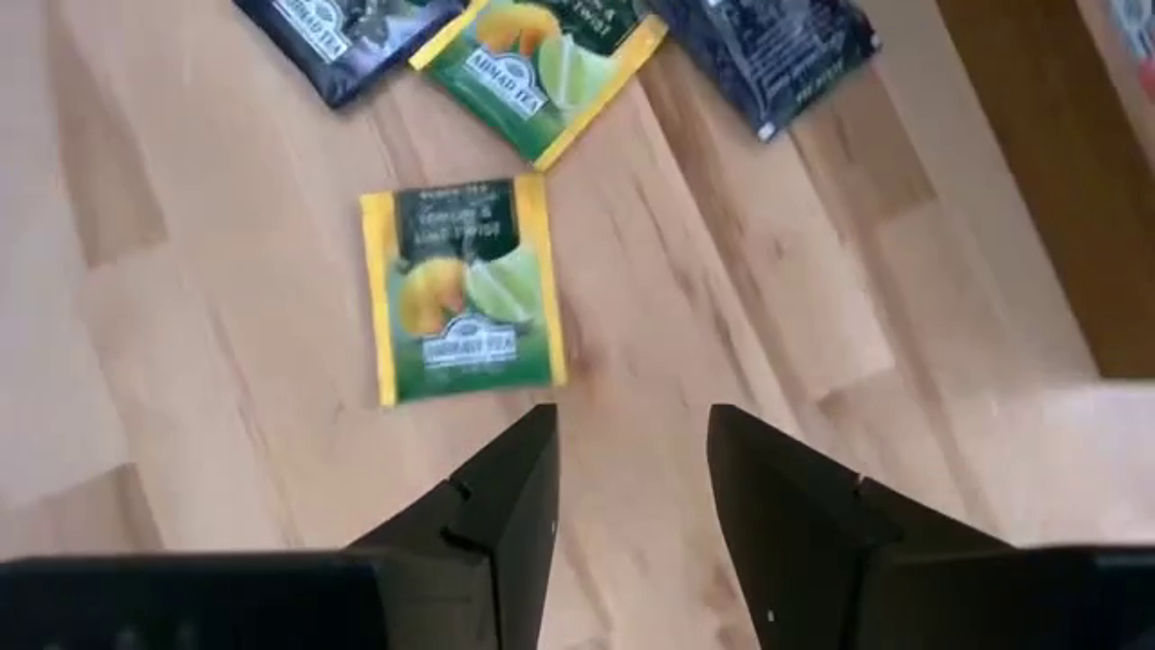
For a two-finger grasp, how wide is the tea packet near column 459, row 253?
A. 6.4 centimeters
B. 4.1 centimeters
A.
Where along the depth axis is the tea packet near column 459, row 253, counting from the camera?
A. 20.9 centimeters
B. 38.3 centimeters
A.
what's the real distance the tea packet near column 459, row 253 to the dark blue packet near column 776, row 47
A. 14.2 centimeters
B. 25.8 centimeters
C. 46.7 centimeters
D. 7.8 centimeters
A.
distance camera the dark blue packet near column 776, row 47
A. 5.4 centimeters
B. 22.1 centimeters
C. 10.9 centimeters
B.
